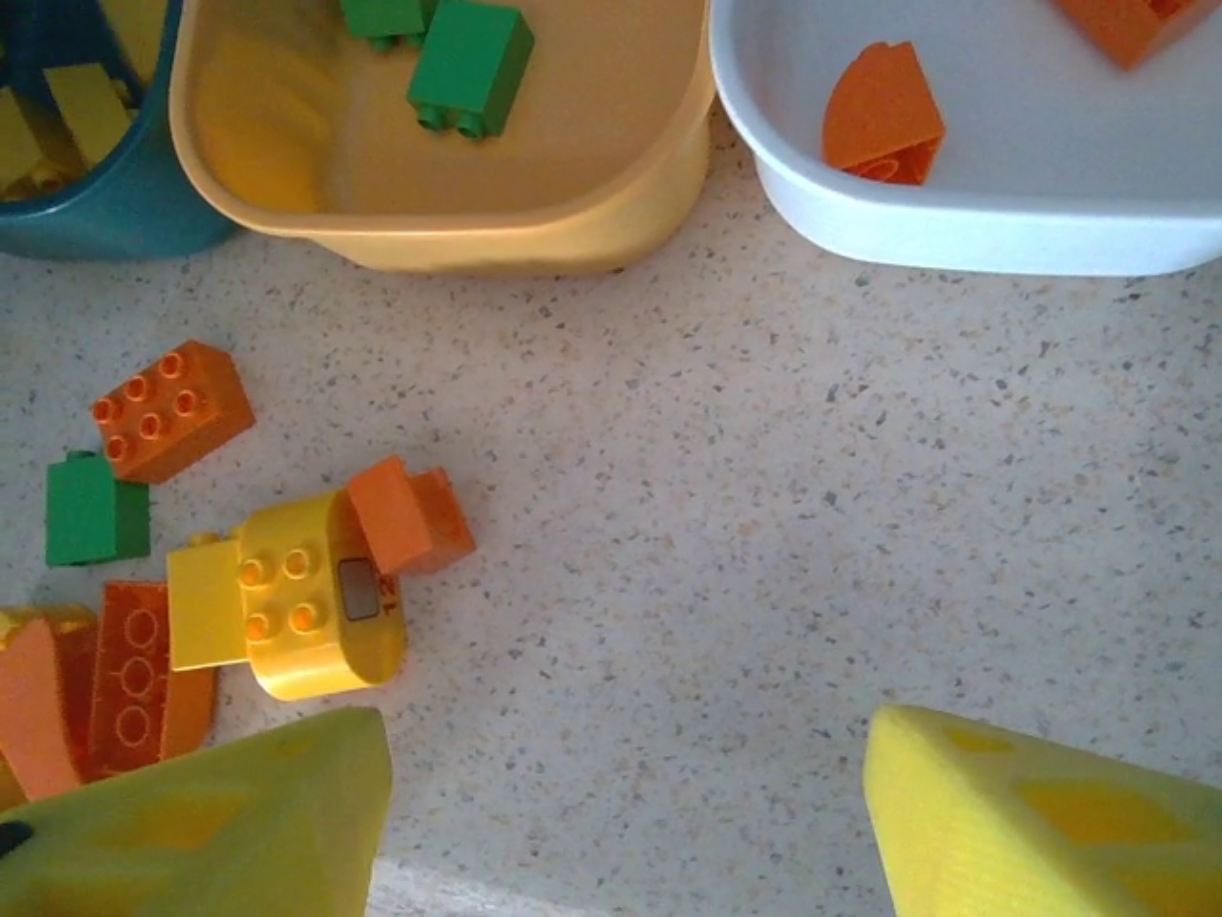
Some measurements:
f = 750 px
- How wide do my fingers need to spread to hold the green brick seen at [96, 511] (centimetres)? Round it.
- Measured across, the green brick seen at [96, 511] comes to 4 centimetres.
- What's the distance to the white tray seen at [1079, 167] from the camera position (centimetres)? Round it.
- From the lens, the white tray seen at [1079, 167] is about 21 centimetres away.
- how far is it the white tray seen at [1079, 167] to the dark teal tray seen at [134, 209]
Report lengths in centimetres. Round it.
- The estimated distance from the dark teal tray seen at [134, 209] to the white tray seen at [1079, 167] is 30 centimetres.
